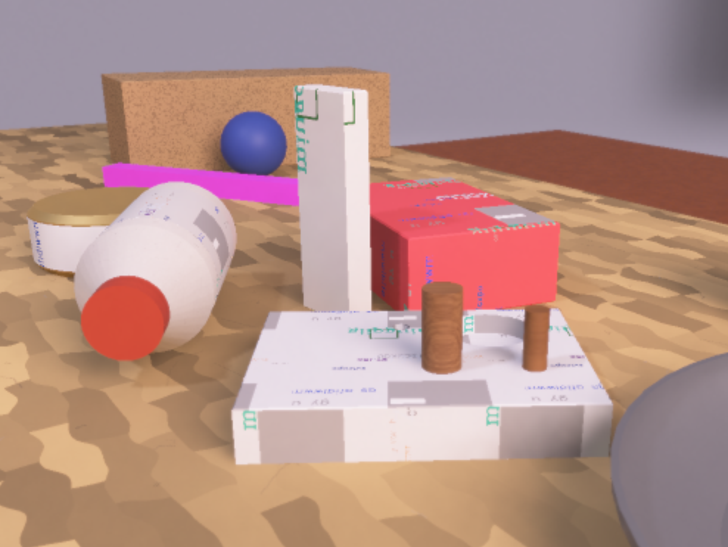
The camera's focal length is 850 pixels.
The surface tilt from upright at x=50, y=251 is 0 degrees.
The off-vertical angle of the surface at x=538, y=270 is 0 degrees.
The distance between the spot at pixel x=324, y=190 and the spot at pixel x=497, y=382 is 6 in.
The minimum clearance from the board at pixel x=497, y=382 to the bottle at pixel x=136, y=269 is 1 in.
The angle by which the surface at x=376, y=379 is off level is 0 degrees.
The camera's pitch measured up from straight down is 73 degrees.
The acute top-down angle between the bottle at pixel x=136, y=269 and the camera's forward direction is 2 degrees.
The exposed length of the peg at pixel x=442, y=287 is 1 in.
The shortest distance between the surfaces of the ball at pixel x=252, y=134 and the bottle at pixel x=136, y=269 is 11 in.
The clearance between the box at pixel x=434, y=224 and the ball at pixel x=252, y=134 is 9 in.
